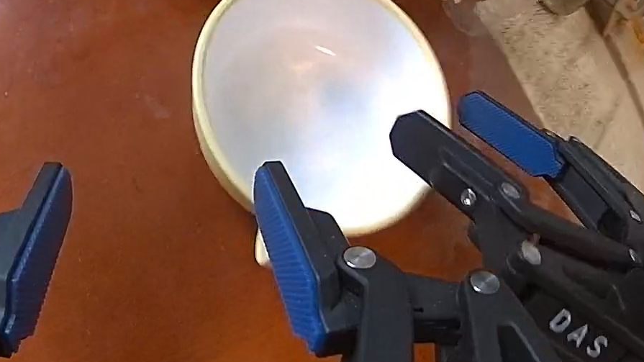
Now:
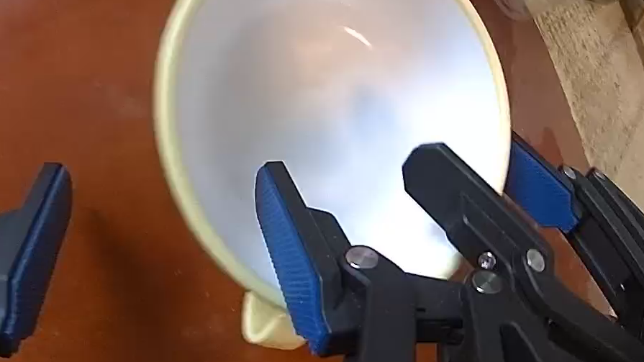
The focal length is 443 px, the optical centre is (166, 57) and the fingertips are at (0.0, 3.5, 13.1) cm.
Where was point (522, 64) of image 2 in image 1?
[478, 70]
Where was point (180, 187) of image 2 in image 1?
[212, 168]
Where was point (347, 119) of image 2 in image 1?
[331, 116]
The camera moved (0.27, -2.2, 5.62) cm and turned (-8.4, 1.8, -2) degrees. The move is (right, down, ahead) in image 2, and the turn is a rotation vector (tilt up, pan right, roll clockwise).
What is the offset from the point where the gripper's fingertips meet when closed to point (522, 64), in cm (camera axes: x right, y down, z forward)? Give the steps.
In image 1: (478, 70)
Lens distortion: too large to triangulate
Estimated depth ~ 18.1 cm
Right of the camera ~ 19.1 cm
Down from the camera ~ 0.3 cm
From the fingertips = (right, down, depth) - fingertips = (19.1, 0.3, 18.1) - (0.0, 3.5, 13.1) = (19.1, -3.2, 5.0) cm
Would the fingertips close on that exact spot? no
